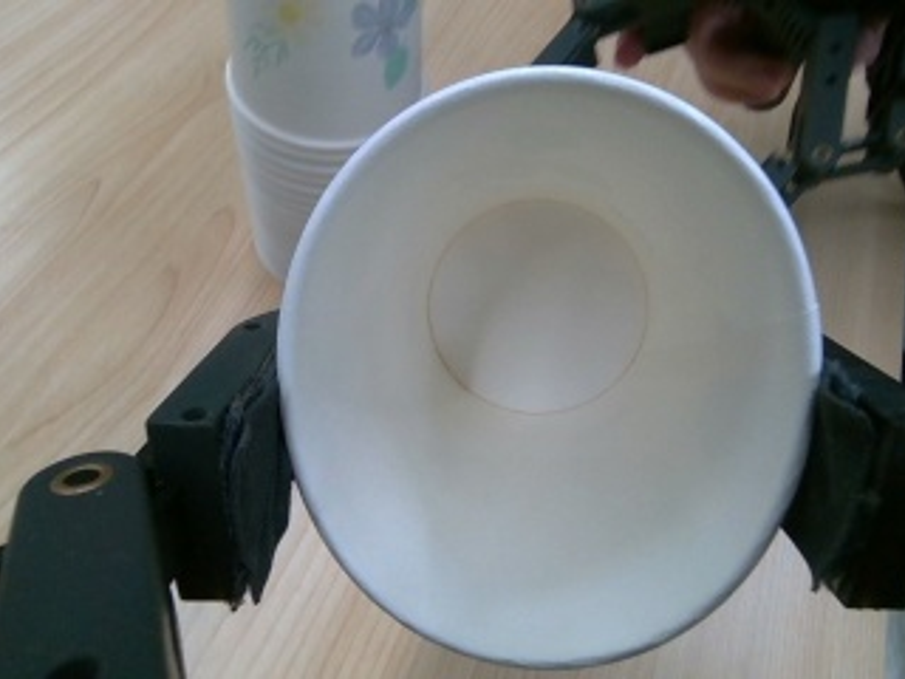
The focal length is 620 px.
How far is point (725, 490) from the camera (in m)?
0.087
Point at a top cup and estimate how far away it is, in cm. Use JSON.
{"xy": [326, 52], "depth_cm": 18.4}
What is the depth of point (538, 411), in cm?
12.7
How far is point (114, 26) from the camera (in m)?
0.356
